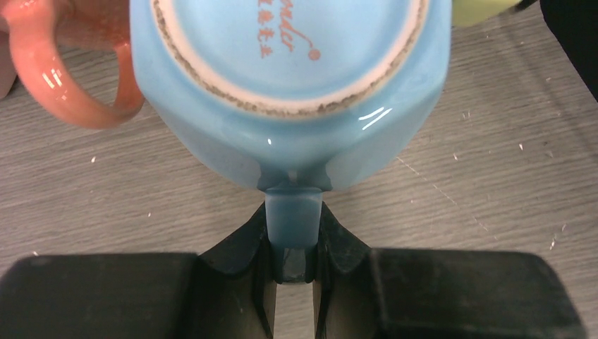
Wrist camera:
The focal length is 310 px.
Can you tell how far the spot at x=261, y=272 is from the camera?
81 millimeters

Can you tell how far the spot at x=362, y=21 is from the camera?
65 millimeters

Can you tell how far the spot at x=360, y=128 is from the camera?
69 millimeters

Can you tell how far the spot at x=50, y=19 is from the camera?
90 millimeters

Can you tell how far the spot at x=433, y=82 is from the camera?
71 millimeters

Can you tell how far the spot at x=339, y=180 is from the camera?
84 millimeters

